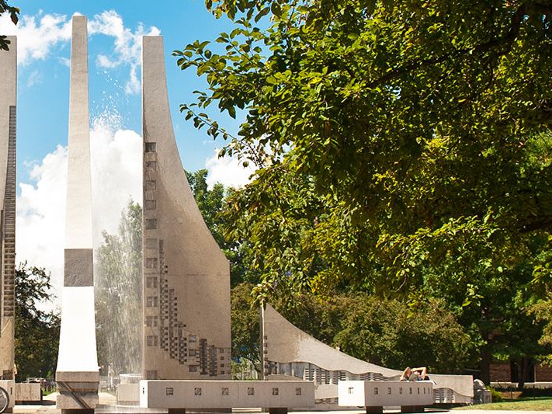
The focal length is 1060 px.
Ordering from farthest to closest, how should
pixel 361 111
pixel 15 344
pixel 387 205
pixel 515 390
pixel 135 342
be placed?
pixel 515 390 > pixel 15 344 > pixel 135 342 > pixel 387 205 > pixel 361 111

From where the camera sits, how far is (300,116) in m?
10.8

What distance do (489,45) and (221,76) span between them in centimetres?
280

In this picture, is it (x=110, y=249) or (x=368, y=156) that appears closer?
(x=368, y=156)

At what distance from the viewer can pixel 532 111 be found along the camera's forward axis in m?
14.2

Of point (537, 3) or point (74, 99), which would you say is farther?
point (74, 99)

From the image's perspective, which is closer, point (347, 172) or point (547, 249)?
point (347, 172)

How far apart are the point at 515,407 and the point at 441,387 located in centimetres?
630

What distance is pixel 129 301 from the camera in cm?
2302

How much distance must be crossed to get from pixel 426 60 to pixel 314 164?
5.50 feet

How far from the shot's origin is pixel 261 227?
17587 mm

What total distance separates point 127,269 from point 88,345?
3160mm

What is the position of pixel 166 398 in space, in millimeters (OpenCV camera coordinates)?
(-1873, 3260, 17906)

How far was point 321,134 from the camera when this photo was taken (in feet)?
35.3

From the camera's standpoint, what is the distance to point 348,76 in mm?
11195

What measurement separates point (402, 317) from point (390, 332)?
66 cm

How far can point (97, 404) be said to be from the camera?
18.9m

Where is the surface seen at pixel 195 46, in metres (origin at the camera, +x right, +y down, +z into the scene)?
(-0.95, -1.86, 12.31)

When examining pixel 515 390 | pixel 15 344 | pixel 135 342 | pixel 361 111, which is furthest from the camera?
pixel 515 390

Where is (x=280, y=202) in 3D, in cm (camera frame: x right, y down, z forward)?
(3, -7, 1560)

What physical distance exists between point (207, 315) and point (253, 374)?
22744 millimetres

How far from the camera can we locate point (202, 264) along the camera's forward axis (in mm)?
22782

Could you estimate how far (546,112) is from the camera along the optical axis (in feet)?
47.5
